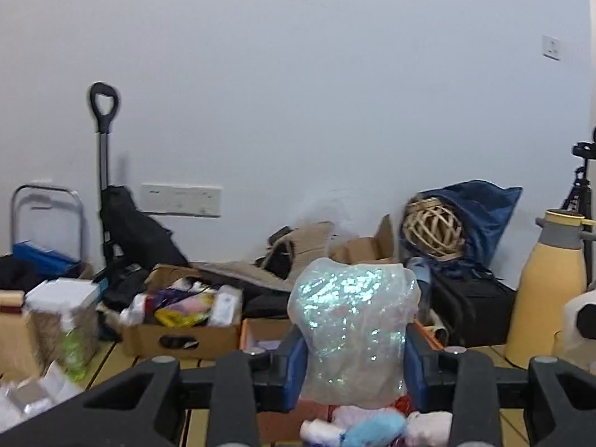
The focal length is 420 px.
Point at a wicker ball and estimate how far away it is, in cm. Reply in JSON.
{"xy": [430, 224], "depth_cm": 121.1}
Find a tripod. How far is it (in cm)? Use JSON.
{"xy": [579, 199], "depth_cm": 118.3}
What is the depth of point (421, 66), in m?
1.268
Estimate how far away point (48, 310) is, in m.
0.516
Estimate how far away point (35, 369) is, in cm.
49.2
